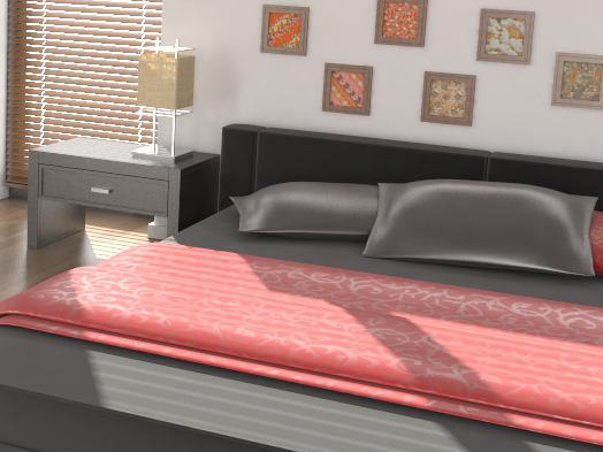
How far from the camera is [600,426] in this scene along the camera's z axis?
212 cm

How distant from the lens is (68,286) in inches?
105

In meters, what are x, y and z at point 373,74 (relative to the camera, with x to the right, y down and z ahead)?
(0.29, -0.61, 4.10)

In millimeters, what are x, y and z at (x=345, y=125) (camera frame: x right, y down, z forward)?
(181, -412, 4187)

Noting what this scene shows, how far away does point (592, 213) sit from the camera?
11.2 ft

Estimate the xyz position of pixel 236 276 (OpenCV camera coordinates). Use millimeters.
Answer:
(-187, 144, 2938)

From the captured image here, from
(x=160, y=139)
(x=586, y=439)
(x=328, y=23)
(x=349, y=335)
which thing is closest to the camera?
(x=586, y=439)

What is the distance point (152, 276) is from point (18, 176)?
252 centimetres

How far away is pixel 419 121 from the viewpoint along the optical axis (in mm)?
4089

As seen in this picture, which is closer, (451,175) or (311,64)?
(451,175)

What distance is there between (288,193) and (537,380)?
58.2 inches

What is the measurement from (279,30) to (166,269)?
1.57 metres

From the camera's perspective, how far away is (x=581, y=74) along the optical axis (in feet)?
12.6

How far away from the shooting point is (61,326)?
2.47m

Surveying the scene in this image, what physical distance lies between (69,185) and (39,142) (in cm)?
93

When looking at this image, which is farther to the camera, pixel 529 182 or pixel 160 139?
pixel 160 139

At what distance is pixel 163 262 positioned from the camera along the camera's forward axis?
119 inches

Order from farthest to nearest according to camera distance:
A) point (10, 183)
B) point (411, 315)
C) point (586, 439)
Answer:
point (10, 183)
point (411, 315)
point (586, 439)

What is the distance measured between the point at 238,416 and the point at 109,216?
294 cm

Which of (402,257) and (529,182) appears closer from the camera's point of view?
(402,257)

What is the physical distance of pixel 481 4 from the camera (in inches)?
154

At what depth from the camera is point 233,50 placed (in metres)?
4.27

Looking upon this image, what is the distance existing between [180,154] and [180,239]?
2.81 feet
